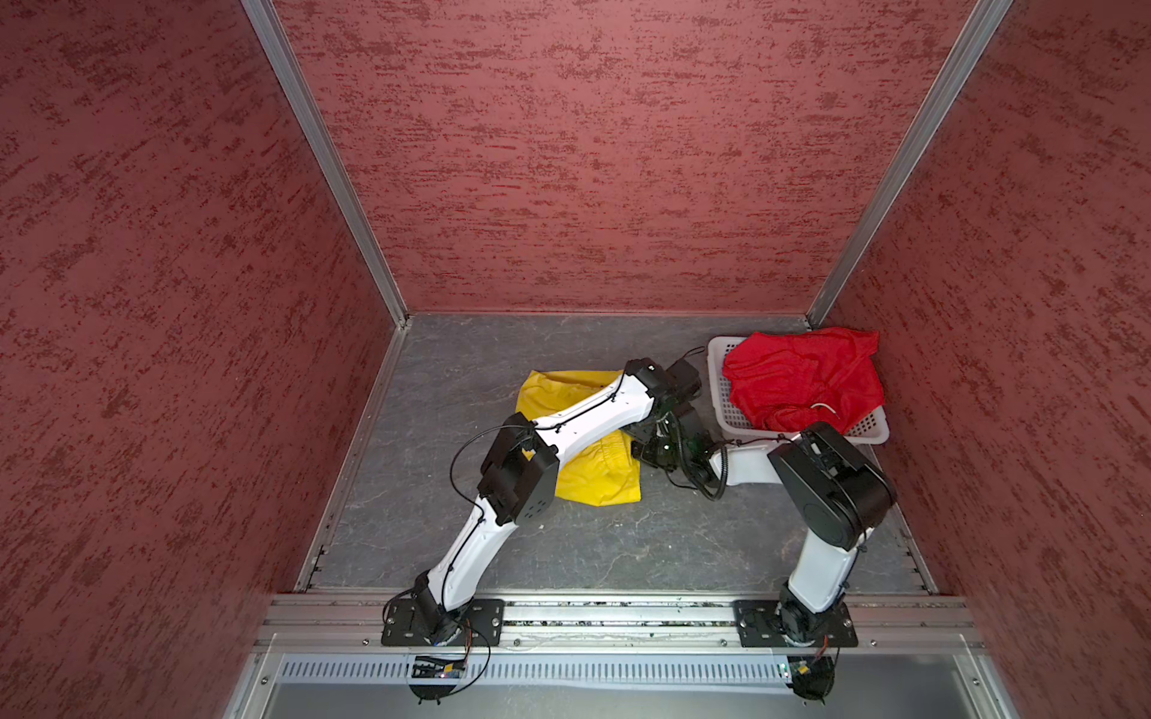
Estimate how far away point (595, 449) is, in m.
0.89
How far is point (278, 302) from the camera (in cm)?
77.9
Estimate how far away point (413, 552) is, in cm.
83.5
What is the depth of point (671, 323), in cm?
122.6
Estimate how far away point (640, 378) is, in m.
0.65
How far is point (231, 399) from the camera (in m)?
0.68
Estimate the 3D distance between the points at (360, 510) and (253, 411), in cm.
28.9
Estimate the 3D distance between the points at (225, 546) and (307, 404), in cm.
27.4
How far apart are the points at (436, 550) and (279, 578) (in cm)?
27.9
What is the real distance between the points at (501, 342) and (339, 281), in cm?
40.5
